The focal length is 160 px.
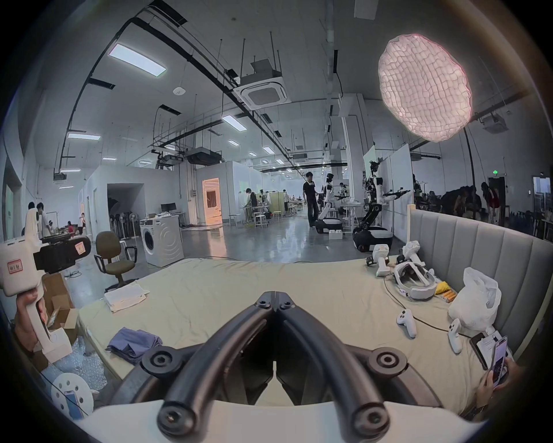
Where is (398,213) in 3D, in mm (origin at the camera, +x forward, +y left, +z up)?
(2664, -2418, 154)

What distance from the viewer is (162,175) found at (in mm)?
6457

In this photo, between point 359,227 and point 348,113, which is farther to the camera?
point 348,113

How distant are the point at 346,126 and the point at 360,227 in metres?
4.748

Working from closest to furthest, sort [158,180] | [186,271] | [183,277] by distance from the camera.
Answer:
[183,277] < [186,271] < [158,180]

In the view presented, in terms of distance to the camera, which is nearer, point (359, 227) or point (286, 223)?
point (359, 227)

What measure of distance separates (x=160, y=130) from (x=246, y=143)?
14.745 feet

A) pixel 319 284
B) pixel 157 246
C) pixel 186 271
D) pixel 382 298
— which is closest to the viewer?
pixel 382 298

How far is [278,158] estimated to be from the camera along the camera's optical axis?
25.772 feet

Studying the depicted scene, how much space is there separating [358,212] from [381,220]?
2.307ft

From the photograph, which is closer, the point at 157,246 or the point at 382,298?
the point at 382,298

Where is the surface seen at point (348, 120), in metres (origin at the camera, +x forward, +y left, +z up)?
(5.156, -2.786, 3.897)

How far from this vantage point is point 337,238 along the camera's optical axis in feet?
11.450

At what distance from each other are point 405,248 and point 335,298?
1.959 ft

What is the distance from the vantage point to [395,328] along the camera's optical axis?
1.324 ft

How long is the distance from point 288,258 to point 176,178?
7486 millimetres

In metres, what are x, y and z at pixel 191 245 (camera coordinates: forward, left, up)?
(3.861, 2.233, -0.630)

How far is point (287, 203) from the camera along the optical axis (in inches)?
291.33

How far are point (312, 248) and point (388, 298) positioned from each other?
248.7 centimetres

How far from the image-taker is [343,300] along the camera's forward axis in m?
0.649

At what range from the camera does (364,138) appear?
5135mm

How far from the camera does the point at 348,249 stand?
273.5 cm

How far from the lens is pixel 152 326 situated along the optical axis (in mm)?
468
